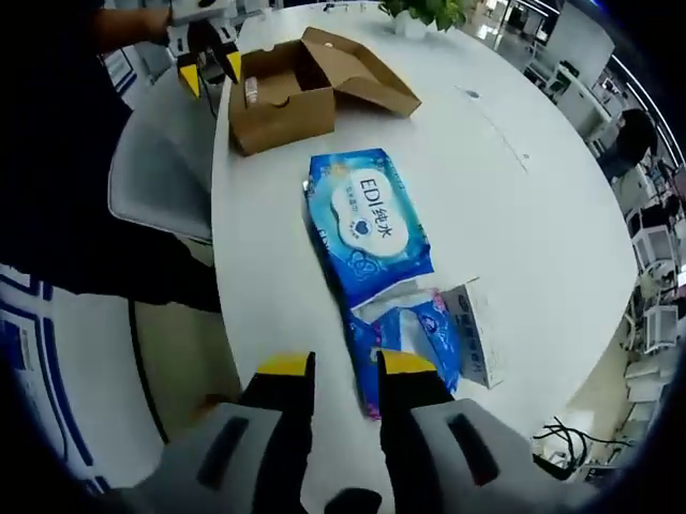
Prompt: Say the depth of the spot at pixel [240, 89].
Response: 33.8 cm.

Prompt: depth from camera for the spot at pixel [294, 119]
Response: 28.6 cm.

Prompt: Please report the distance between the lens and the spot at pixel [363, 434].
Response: 20.4 cm.

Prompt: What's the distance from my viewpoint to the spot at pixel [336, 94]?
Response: 37.2 cm.

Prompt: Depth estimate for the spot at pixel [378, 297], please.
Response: 21.8 cm.

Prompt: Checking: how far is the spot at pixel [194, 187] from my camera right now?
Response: 29.9 cm.

